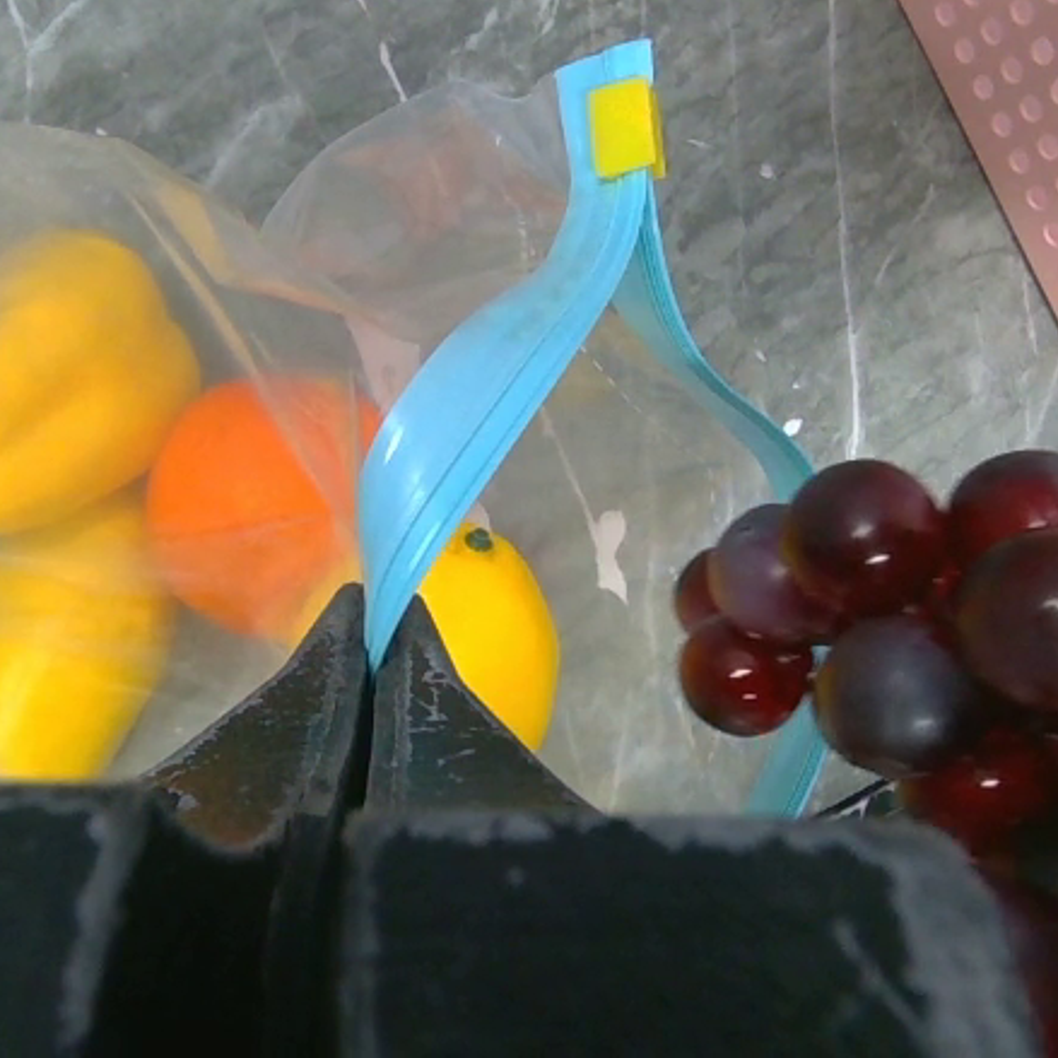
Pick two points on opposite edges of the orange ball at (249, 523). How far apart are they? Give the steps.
Actual size ≈ 7.1 cm
Edges: (229, 629), (277, 378)
Size in pixels = √((277 - 229)² + (629 - 378)²) = 256 px
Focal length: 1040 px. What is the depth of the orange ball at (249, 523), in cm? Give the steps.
Depth = focal length × actual size / size in pixels = 1040 × 7.1 / 256 = 28.8 cm
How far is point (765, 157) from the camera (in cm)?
38.3
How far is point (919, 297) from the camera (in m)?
0.391
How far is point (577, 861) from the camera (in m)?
0.033
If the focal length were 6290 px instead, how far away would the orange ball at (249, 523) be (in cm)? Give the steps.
Depth = focal length × actual size / size in pixels = 6290 × 7.1 / 256 = 174.4 cm
